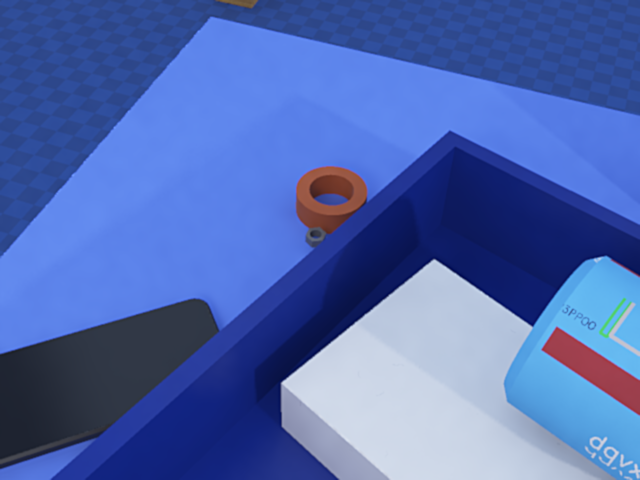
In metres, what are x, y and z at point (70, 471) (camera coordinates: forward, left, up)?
(0.370, 0.112, -0.104)

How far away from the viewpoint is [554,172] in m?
0.631

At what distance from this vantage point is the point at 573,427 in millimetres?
368

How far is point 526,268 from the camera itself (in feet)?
1.816

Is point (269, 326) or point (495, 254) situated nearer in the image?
point (269, 326)

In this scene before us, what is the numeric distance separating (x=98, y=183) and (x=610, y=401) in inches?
15.83

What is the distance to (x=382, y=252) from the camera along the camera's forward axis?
20.54 inches

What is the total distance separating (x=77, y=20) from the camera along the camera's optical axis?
7.093ft

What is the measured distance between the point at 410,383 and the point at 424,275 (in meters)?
0.078

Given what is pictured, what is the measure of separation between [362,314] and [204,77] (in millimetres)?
286

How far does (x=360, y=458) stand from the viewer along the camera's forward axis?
1.354 ft

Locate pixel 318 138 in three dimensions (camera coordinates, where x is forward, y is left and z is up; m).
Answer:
(0.651, 0.001, 0.080)

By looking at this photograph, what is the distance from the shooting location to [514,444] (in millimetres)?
414

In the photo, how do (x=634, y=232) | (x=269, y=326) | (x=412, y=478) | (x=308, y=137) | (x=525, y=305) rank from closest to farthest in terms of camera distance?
(x=412, y=478) < (x=269, y=326) < (x=634, y=232) < (x=525, y=305) < (x=308, y=137)

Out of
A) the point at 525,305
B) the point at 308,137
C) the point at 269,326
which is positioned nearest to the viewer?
the point at 269,326

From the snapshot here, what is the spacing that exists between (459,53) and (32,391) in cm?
180.0

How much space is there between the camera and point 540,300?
539mm

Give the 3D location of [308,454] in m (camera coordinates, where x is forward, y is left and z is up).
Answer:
(0.458, 0.006, -0.120)

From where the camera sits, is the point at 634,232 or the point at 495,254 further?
the point at 495,254

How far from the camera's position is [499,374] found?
17.43 inches

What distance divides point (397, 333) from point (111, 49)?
1794 millimetres

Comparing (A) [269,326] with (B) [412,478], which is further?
(A) [269,326]

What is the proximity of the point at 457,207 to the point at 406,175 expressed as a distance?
68mm
